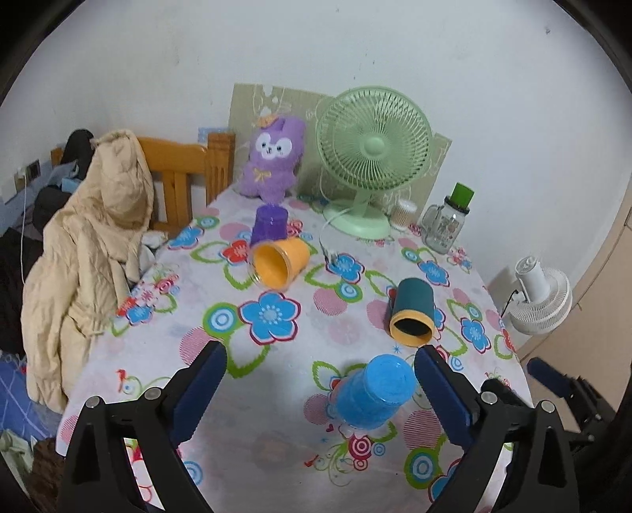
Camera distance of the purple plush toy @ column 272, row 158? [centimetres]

About 51.1 cm.

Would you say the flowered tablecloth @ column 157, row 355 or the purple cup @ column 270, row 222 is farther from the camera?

The purple cup.

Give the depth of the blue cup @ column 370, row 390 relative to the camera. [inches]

About 7.6 in.

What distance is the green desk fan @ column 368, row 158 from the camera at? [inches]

About 15.4 in.

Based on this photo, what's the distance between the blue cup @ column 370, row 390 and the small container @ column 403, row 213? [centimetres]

About 51.3 cm.

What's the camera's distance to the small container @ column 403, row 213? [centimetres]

About 59.5 cm.

